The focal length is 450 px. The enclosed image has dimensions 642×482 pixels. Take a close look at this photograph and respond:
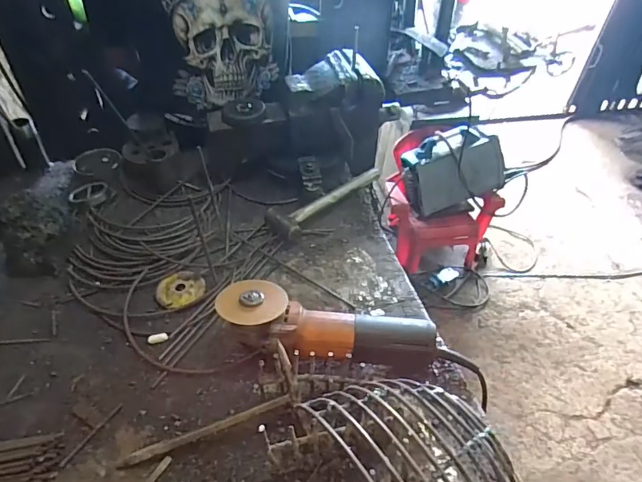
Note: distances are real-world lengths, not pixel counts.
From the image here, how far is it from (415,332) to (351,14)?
3.579 ft

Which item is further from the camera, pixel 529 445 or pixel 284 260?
pixel 529 445

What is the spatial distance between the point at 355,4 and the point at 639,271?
66.26 inches

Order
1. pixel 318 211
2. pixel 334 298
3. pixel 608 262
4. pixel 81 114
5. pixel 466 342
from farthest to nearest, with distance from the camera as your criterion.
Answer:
1. pixel 608 262
2. pixel 466 342
3. pixel 81 114
4. pixel 318 211
5. pixel 334 298

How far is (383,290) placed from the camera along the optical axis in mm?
704

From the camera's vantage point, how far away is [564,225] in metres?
2.134

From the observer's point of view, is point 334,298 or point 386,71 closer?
point 334,298

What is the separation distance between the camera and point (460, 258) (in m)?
1.918

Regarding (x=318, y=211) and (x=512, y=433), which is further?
(x=512, y=433)

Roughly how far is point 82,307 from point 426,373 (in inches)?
19.93

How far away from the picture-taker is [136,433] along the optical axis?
52.9 centimetres

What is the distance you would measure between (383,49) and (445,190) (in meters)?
0.590

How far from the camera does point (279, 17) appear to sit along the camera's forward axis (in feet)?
2.846

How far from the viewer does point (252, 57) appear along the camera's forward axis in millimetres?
875

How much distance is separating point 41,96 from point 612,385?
2136 mm

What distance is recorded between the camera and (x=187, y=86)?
0.874 meters

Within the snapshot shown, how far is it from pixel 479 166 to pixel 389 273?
1170 mm

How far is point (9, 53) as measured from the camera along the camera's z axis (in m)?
1.327

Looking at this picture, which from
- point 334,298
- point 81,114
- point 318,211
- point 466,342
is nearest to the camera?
point 334,298

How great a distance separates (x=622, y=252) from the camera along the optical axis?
204.8 centimetres

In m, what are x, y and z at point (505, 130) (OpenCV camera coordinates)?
(1.069, -0.640, 2.580)

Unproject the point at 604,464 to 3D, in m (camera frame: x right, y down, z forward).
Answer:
(0.875, 0.688, 1.374)

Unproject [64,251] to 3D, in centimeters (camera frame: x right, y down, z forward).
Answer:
(-40.8, 1.7, 70.9)
